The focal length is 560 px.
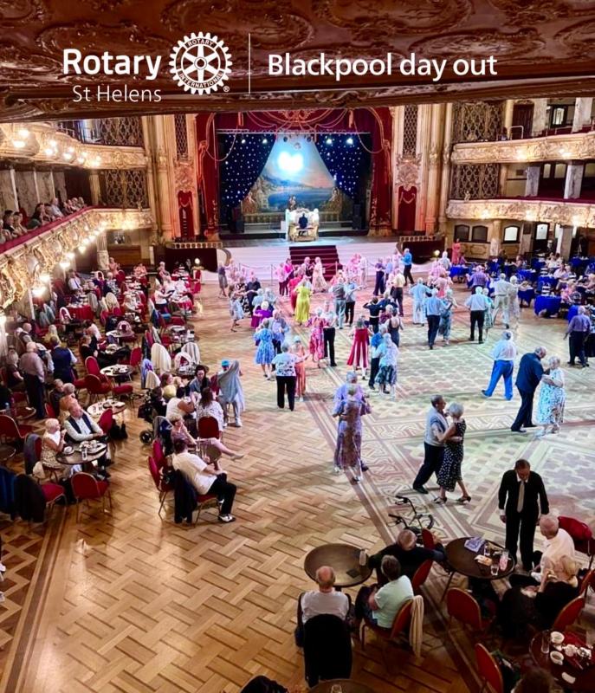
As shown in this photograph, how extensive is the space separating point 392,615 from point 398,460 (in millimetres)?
3413

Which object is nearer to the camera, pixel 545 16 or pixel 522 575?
pixel 545 16

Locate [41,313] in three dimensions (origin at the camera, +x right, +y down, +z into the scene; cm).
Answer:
(-595, -77, 1292)

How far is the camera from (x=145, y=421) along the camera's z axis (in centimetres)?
902

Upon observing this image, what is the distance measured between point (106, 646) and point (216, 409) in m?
3.29

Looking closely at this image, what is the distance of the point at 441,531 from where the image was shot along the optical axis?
602cm

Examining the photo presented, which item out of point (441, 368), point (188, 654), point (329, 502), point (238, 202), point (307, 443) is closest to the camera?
point (188, 654)

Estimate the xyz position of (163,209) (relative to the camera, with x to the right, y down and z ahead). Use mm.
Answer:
(-5483, -5607, 22734)

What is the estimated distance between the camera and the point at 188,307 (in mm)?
15664

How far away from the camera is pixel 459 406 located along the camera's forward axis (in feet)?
20.2

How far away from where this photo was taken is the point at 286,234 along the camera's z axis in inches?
974

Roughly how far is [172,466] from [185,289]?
10.4m

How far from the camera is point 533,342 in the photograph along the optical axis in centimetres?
1306

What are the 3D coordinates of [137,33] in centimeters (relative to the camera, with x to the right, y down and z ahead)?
(-69, -135, 240)

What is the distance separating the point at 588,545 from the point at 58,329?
37.0 feet

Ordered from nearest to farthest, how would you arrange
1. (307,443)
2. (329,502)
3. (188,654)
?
1. (188,654)
2. (329,502)
3. (307,443)

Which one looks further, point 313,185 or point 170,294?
point 313,185

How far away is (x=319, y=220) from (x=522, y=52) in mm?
23288

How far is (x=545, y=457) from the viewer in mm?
7562

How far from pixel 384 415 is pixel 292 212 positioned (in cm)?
1622

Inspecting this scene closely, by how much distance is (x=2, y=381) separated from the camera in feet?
29.2

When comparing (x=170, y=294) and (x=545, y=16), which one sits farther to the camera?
(x=170, y=294)

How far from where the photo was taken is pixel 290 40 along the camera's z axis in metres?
2.58
